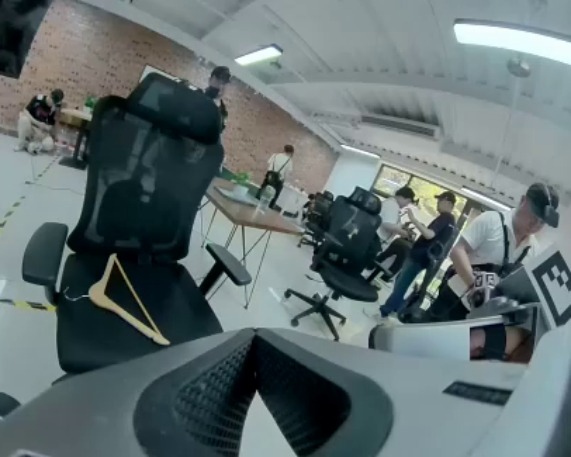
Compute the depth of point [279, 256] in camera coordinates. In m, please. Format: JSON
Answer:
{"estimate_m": 2.83}
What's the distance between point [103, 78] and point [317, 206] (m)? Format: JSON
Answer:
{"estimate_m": 4.52}
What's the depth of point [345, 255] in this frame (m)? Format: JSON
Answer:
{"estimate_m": 1.90}
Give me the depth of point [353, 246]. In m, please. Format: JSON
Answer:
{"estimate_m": 1.91}
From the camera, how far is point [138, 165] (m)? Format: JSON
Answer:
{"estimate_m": 0.60}
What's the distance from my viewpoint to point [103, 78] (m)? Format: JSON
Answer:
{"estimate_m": 2.09}
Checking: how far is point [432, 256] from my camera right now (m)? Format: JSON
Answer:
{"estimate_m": 2.15}
